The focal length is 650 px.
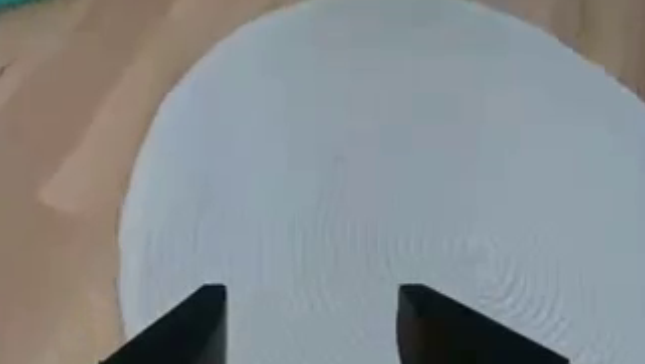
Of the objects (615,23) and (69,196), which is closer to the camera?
(69,196)

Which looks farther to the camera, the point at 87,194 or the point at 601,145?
the point at 601,145

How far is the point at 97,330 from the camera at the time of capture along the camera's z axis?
28.5 centimetres

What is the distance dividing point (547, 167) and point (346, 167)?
0.410 ft

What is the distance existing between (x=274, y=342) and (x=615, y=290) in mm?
193

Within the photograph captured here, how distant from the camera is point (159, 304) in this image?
29.7 cm

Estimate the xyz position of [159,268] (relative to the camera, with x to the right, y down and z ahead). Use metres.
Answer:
(-0.078, 0.042, 0.305)

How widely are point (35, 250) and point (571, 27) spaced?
38.0cm

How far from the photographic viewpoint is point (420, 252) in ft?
1.136

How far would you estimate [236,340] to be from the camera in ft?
0.981

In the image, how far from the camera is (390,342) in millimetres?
319

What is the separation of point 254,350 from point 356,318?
2.12 inches

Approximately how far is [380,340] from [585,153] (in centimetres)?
18.8

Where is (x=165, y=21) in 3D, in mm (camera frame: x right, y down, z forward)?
(-92, -94, 377)

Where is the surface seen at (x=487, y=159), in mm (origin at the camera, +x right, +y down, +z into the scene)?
(94, -12, 389)

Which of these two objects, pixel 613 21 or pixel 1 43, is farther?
pixel 613 21

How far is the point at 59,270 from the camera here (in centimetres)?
29.3

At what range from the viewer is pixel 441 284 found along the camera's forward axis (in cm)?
33.9

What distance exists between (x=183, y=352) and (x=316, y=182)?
276 mm

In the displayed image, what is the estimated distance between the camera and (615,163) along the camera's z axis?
41.7 cm

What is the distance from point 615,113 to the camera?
43.9 cm

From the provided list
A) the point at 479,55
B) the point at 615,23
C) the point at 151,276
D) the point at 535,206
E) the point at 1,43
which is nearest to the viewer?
the point at 151,276

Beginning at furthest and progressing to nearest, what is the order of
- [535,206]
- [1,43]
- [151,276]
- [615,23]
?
[615,23] > [535,206] > [1,43] > [151,276]
